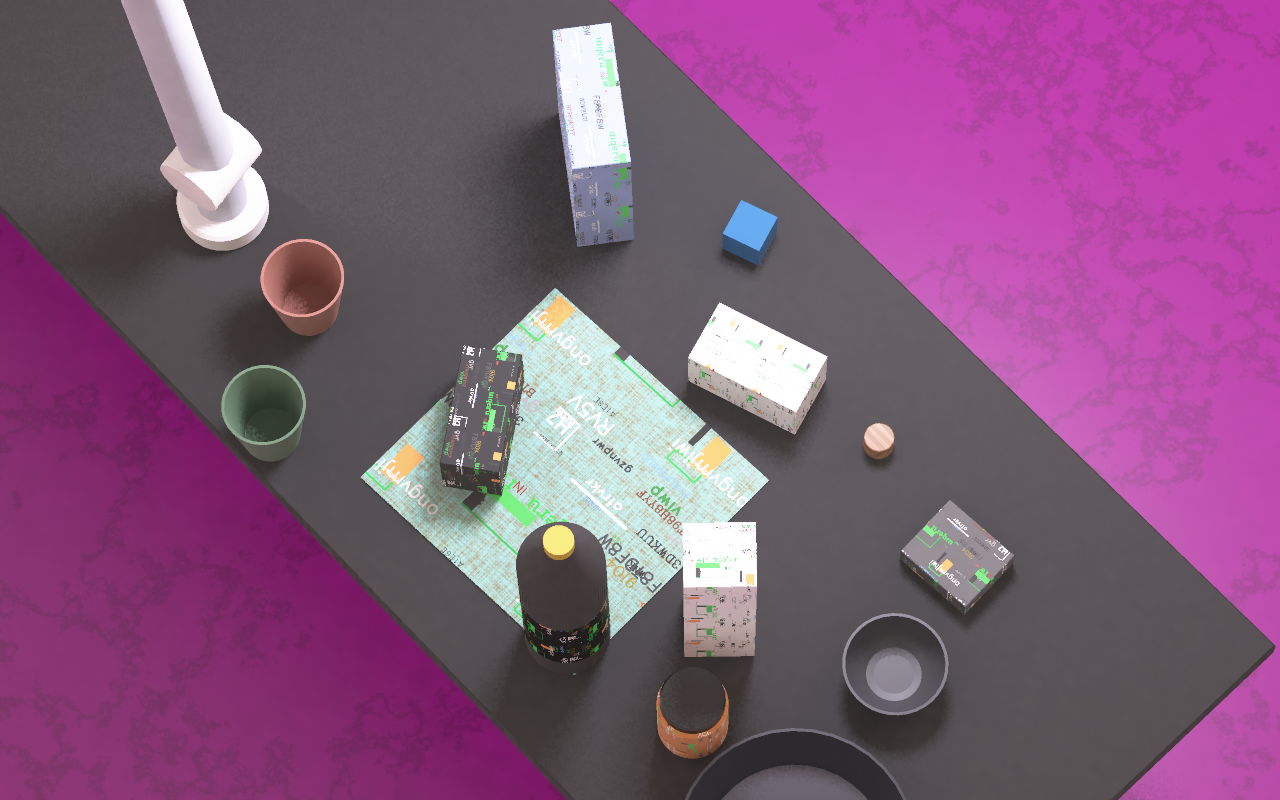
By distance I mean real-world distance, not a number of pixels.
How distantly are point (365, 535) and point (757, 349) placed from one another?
17.56 inches

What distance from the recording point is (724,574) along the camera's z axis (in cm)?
447.4

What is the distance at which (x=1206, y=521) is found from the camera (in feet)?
17.763

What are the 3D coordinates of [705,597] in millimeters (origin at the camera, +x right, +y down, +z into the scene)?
(64, 193, 4502)

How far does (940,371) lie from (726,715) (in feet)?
1.508

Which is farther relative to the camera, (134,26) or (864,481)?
(864,481)

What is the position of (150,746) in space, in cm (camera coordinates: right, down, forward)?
(-56.6, 40.1, 534.0)

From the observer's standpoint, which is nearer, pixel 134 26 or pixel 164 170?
pixel 134 26

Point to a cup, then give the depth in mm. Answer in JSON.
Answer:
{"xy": [265, 411], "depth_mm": 4788}

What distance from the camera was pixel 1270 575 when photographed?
5.391 meters

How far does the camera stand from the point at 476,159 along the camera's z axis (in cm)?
488.3

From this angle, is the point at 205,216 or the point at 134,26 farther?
the point at 205,216

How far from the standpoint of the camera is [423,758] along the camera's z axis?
533.2 cm

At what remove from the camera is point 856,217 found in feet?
18.198

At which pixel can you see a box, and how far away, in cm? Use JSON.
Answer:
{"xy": [757, 368], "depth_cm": 472.5}

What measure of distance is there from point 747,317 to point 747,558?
1.168 feet

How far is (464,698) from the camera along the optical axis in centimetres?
535.5

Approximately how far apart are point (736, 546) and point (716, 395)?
34.2 cm

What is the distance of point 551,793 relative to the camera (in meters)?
5.316
